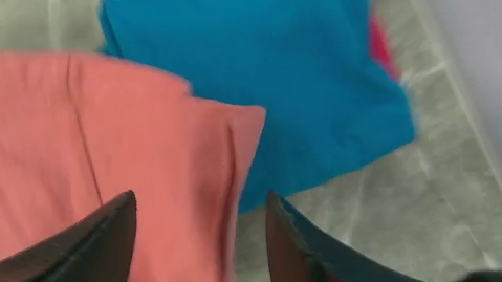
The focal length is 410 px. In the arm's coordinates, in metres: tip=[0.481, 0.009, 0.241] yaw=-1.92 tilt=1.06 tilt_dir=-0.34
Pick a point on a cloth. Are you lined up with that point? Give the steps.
Cloth: pixel (266, 33)
Spot straight below the gripper: (216, 218)
Gap right in the picture ≈ 0.042 m
Gap up in the picture ≈ 0.148 m
Picture right, in the arm's axes = (cos(yaw), sin(yaw)) = (cos(-1.92), sin(-1.92)) = (-0.342, -0.940)
Picture up, in the arm's axes = (-sin(yaw), cos(yaw)) = (0.940, -0.342)
Move = gap right × picture right + gap up × picture up = 0.042 × (-0.342, -0.940) + 0.148 × (0.940, -0.342) = (0.125, -0.090) m
New position = tip + move = (0.481, 0.009) + (0.125, -0.090) = (0.606, -0.081) m
Distance to move = √(0.125² + (-0.090)²) = 0.154 m
Lined up (within 0.02 m)? 0.154 ≥ 0.02, so no
